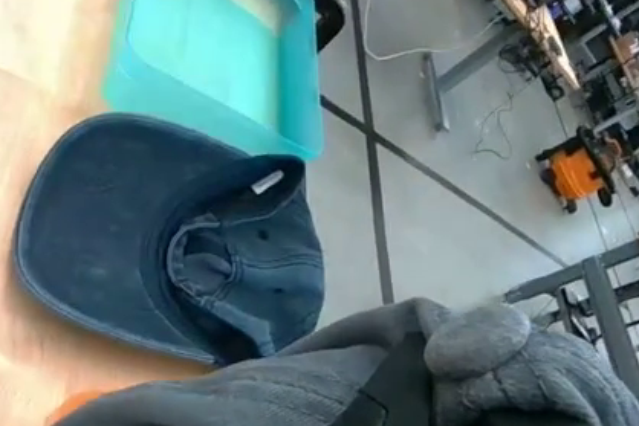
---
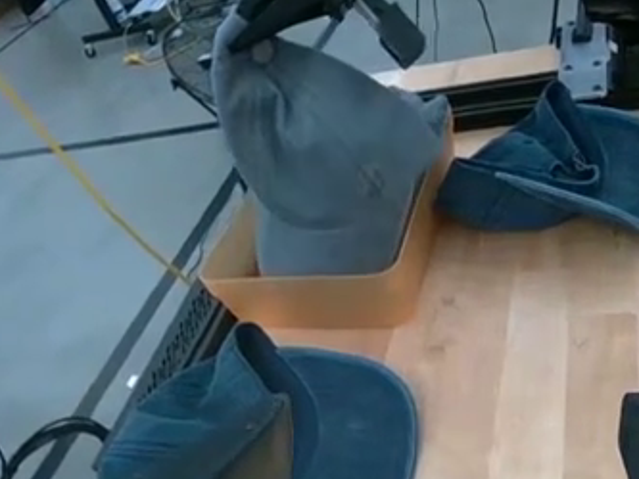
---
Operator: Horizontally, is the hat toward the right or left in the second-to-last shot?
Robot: Left
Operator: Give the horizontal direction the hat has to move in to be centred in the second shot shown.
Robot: Left
